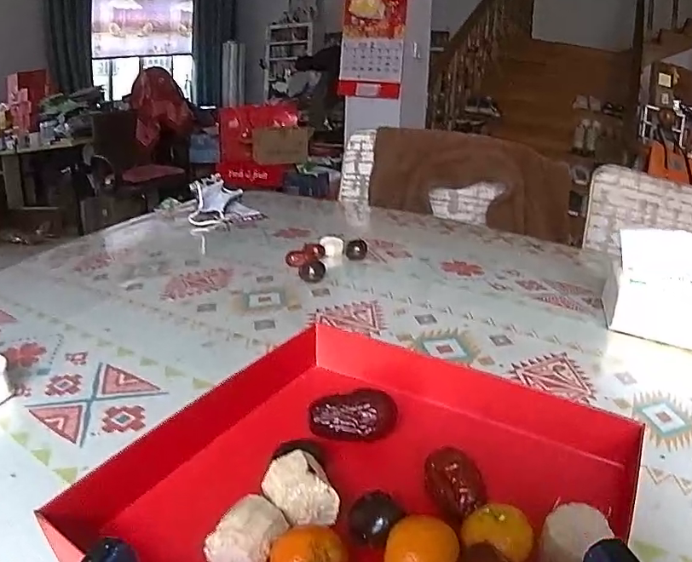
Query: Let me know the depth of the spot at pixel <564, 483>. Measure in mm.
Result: 263 millimeters.
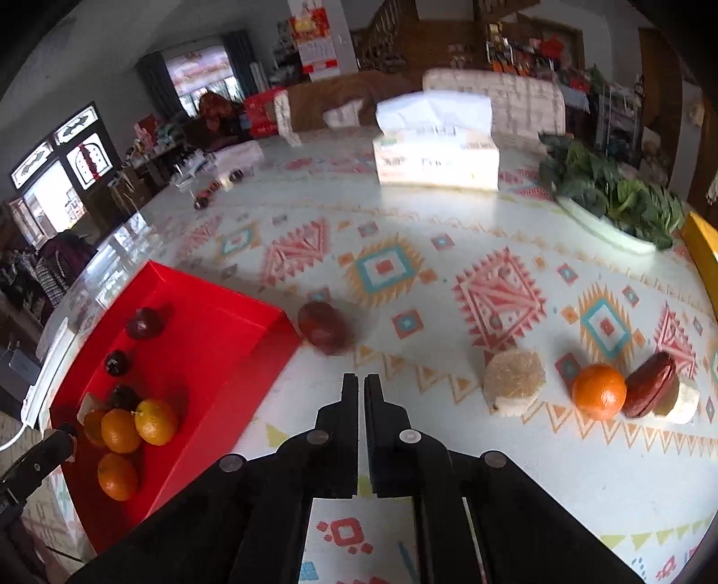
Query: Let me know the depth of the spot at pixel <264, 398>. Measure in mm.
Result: 164 millimeters.
